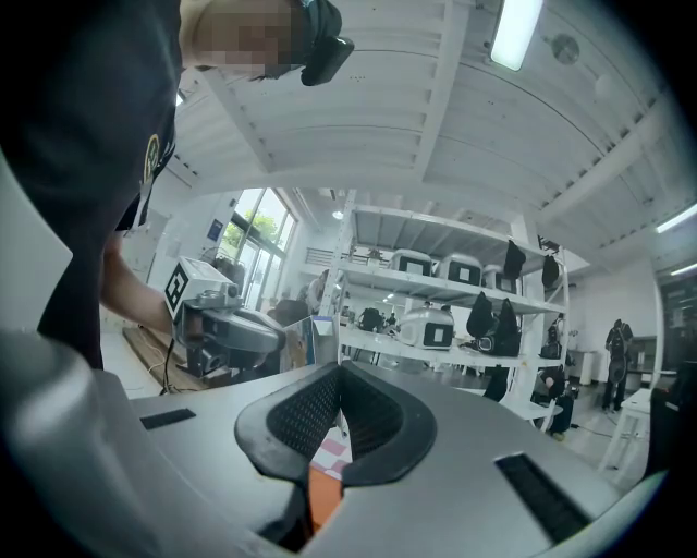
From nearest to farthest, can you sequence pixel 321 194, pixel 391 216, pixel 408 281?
1. pixel 408 281
2. pixel 391 216
3. pixel 321 194

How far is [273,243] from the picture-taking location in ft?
18.456

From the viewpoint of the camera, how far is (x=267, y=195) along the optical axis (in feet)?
15.446

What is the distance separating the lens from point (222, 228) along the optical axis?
3.101 m

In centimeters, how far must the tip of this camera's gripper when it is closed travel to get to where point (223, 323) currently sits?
14.7

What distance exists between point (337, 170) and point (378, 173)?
0.496 meters

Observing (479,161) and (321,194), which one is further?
(321,194)

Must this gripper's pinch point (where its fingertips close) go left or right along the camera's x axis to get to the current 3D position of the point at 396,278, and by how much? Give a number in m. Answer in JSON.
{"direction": "right", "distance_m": 0.290}

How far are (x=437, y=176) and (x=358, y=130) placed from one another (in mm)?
1025

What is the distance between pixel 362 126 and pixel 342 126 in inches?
7.81

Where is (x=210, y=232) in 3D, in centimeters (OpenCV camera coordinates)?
(-288.4, -99.9, 282.4)

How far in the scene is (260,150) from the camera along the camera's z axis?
5.148 feet

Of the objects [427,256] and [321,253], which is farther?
[321,253]

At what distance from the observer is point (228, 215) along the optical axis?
3149 millimetres

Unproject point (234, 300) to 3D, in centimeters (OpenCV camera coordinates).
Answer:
(-17.4, 3.1, 22.4)

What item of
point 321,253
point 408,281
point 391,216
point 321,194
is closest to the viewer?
point 408,281

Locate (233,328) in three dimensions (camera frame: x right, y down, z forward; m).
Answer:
(-0.128, 0.055, 0.161)

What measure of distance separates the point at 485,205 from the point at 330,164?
1.938 metres

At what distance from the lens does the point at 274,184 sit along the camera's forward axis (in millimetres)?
1940

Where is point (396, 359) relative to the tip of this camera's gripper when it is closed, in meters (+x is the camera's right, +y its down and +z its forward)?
(1.117, 1.727, 3.321)

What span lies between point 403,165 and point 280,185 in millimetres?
1581

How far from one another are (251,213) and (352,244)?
4.210 meters

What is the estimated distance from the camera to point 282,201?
5502mm

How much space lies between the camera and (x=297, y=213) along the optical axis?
637.2 centimetres

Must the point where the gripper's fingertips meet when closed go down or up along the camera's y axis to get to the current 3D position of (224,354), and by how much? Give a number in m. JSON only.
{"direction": "down", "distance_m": 0.056}

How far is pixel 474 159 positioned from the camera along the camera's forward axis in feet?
4.062
